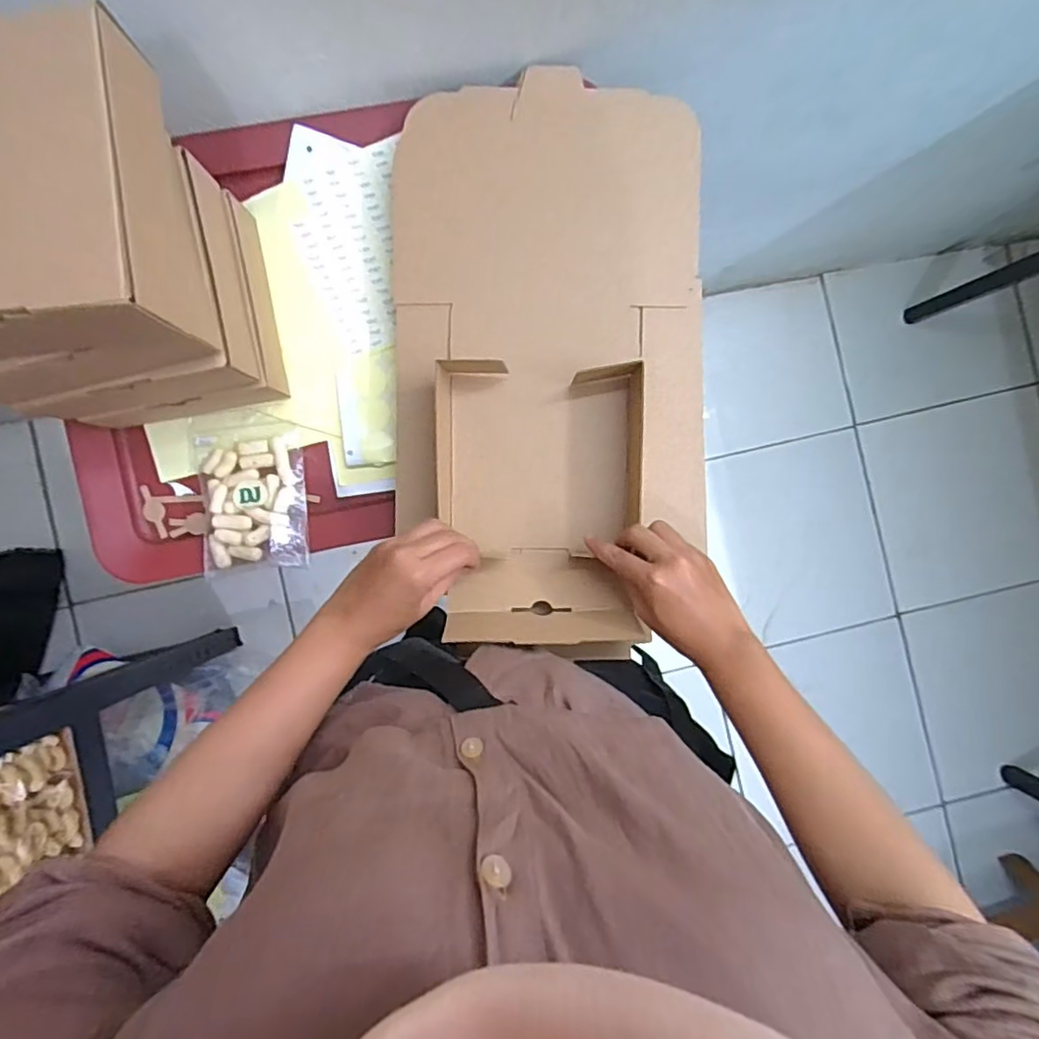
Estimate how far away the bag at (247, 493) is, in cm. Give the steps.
Edge pixels: (252, 437), (251, 564)
Real size ≈ 11.1 cm
Size in pixels = √((252 - 251)² + (564 - 437)²) = 127 px
Focal length ≈ 600 px
Distance = focal length × real size / size in pixels = 600 × 11.1 / 127 = 52.4 cm
